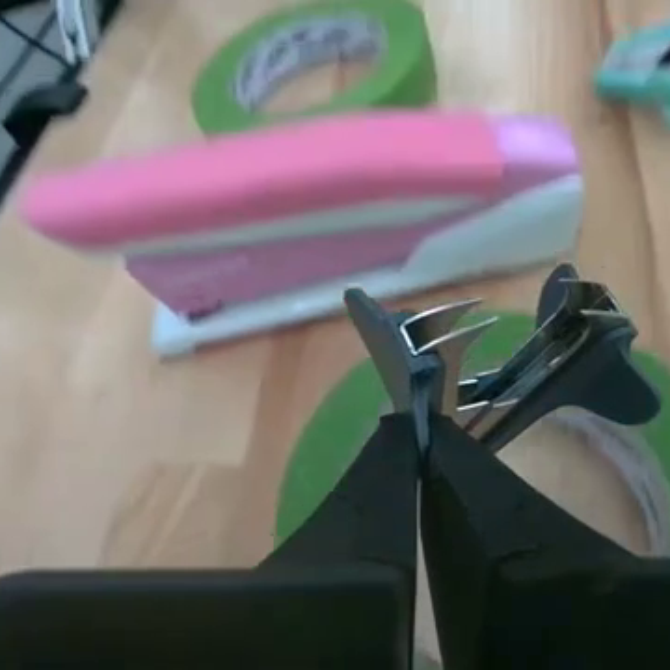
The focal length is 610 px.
breadth of the pink stapler at (393, 203):
6.7 centimetres
line length the green tape roll at (308, 36) to the pink stapler at (393, 203):
18.6 centimetres
farther one between the green tape roll at (308, 36) and the pink stapler at (393, 203):
the green tape roll
